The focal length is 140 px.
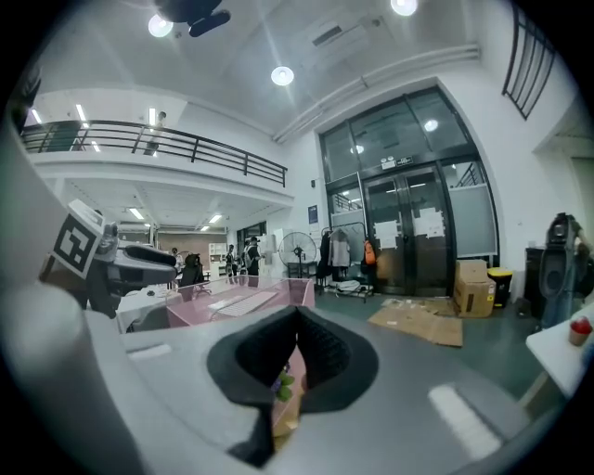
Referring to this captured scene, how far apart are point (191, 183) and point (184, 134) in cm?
129.1

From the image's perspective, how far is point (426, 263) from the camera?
199.9 centimetres

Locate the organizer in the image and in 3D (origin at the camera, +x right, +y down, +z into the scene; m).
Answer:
[279, 292], at (-0.061, 0.179, 0.426)

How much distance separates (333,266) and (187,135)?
4360 mm

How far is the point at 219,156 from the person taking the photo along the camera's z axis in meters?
2.69

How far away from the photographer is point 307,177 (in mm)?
3566

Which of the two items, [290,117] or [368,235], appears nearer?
[368,235]

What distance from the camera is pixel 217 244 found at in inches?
225.84

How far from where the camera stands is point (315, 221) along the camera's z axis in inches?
133.50

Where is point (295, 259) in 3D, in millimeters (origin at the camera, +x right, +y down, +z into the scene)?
(-72, 483, 2946)

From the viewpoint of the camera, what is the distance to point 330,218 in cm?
345.8

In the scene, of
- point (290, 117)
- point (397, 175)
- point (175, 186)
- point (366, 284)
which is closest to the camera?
point (175, 186)

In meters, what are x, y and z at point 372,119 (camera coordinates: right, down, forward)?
(1.830, -2.926, 2.618)

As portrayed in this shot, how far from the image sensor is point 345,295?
2.75m

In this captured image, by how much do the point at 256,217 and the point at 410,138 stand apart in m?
5.14

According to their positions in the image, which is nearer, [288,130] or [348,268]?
[348,268]

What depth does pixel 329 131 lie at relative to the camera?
3472mm

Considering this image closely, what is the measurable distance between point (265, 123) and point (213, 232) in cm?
498.8
